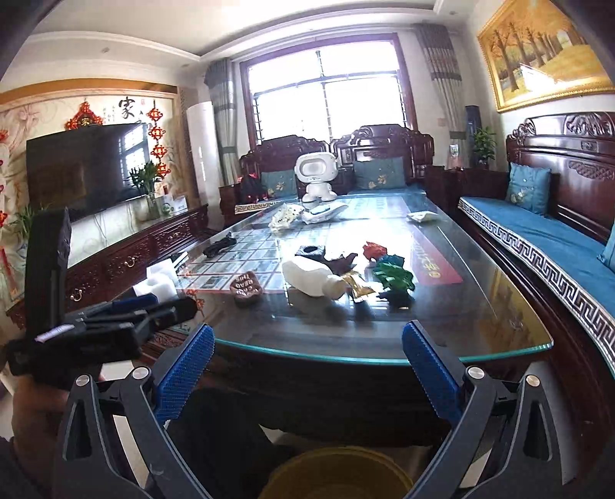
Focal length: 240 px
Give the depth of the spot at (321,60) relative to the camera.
7.0 feet
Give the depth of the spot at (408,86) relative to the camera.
6.2 feet
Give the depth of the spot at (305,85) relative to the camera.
7.6 feet
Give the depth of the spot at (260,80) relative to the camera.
7.9 feet
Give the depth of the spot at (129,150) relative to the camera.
5.7 feet
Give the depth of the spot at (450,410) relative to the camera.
0.2 feet
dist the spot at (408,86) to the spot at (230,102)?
7.0 feet
